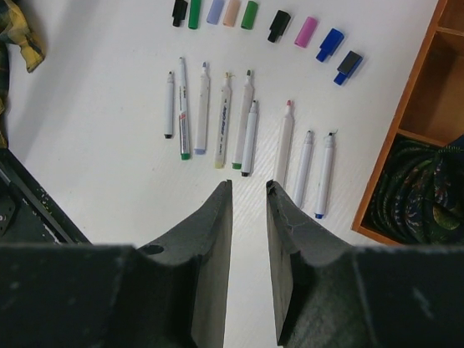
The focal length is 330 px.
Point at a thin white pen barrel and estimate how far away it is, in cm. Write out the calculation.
Position in the image: (247, 160)
Endpoints: (245, 175), (254, 101)
Span in pixels = sqrt((254 - 245)^2 + (175 - 101)^2) = 75 px
Physical span: about 8.2 cm
Distance from the camera = focal length * physical span / span in pixels = 330 * 8.2 / 75 = 36.1 cm
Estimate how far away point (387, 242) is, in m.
0.26
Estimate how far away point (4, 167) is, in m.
0.57
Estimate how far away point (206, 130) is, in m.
0.39
